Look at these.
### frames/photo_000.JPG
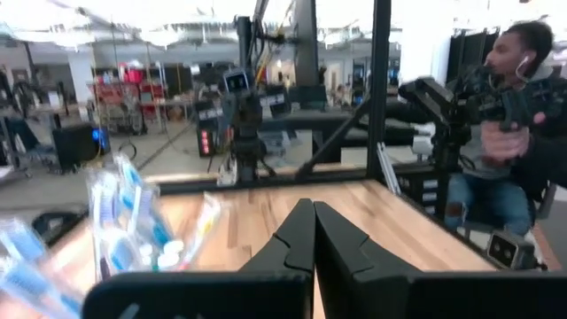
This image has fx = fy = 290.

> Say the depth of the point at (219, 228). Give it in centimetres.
56.8 cm.
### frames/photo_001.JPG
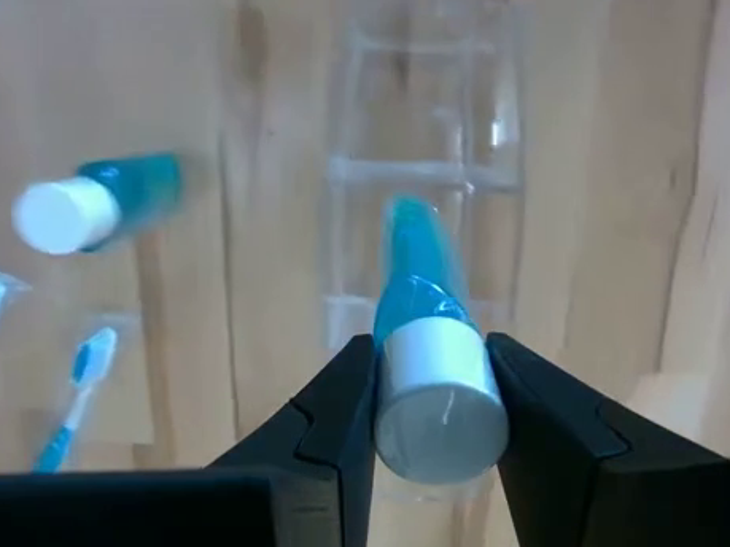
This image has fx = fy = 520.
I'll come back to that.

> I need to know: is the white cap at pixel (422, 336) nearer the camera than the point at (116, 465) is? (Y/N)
Y.
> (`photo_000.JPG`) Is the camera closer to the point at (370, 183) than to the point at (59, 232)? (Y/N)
N.
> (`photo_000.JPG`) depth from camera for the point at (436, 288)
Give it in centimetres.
3.5 cm.
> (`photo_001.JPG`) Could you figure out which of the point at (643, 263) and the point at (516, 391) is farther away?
The point at (643, 263).
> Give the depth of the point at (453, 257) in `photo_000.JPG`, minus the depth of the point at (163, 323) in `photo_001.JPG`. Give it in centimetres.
17.7 cm.
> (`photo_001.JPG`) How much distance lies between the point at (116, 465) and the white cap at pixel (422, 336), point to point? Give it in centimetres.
26.7 cm.
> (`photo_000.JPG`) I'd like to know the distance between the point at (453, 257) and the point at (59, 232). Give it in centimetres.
70.2 cm.
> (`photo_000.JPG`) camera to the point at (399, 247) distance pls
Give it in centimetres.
47.9 cm.
